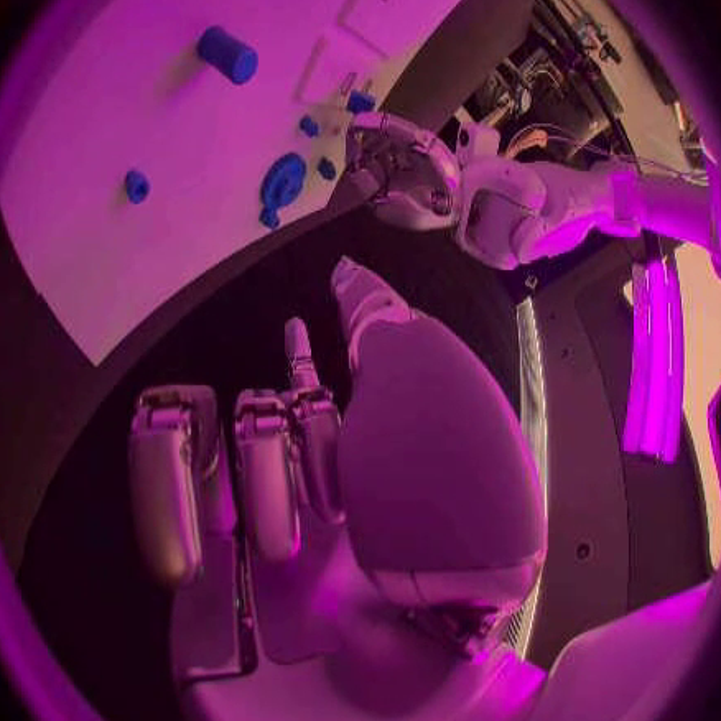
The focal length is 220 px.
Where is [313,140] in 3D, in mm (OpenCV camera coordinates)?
(-54, -205, 209)

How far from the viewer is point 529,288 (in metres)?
2.09

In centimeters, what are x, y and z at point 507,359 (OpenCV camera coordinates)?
(122.0, -1.2, 161.0)

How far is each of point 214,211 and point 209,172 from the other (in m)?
0.04

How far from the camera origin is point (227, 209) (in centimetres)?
18.4

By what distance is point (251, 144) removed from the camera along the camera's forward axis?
0.480 ft

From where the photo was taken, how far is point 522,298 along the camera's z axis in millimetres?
2170

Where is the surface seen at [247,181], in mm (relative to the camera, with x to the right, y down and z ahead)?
(-112, -144, 180)

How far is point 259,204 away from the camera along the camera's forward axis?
0.22 metres

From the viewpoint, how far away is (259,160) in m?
0.17

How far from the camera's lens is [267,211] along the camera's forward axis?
235mm

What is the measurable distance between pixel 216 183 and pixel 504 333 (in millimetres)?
2104

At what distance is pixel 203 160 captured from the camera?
11.8 centimetres

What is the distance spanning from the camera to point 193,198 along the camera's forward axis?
136mm

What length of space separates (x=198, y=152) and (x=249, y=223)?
0.13 m
